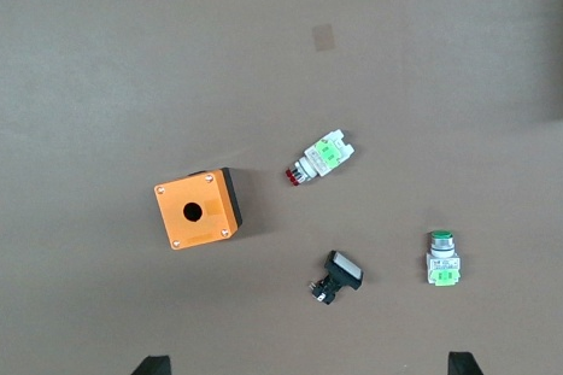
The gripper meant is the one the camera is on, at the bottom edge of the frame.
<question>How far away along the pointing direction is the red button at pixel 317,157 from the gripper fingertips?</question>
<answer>39.1 cm</answer>
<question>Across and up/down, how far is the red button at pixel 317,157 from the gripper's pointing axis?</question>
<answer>Left 1.9 cm; up 6.2 cm</answer>
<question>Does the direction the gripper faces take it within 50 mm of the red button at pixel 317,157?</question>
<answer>No</answer>
